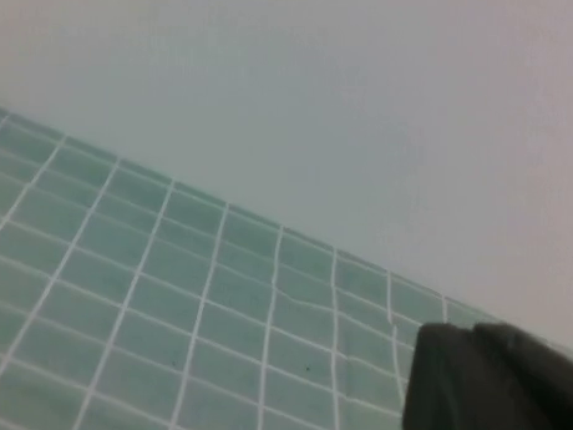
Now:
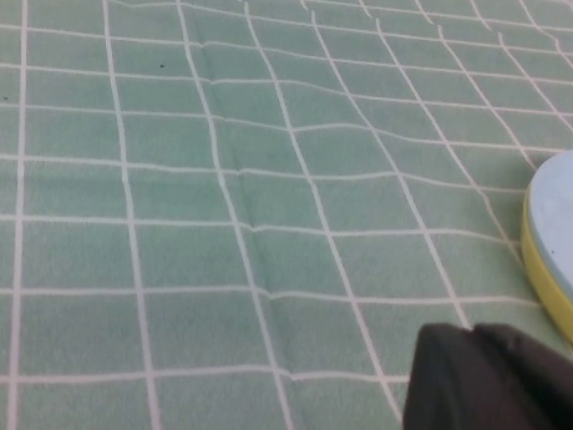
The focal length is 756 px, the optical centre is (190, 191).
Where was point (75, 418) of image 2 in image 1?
out of view
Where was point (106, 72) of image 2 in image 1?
[259, 361]
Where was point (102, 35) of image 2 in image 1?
[265, 323]
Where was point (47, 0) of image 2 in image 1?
[228, 277]
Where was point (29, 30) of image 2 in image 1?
[206, 302]
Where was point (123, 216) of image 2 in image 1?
out of view
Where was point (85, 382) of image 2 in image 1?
out of view
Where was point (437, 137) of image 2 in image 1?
out of view
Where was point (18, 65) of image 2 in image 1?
[190, 333]
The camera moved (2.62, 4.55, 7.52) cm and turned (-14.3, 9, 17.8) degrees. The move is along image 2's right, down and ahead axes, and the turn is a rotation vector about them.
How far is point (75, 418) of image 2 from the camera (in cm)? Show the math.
Match in image 1: out of view, so can't triangulate
Depth ≈ 25.5 cm
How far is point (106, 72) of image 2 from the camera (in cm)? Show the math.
Match in image 1: (259, 361)
Lens distortion: small
Corrected for the turn = (259, 361) rotated by (14.3, -9, -17.8) degrees = (160, 162)
Shift in y = 162 - 72 = 90 px
Pixels from centre = 162 - 191 = -29 px
Depth = (focal length * move down - pixels from centre * move ahead) / shift = (756 * 4.55 - (-29) * 7.52) / 90 = (3439.8 - (-218.08)) / 90 = 3657.88 / 90 = 40.6 cm
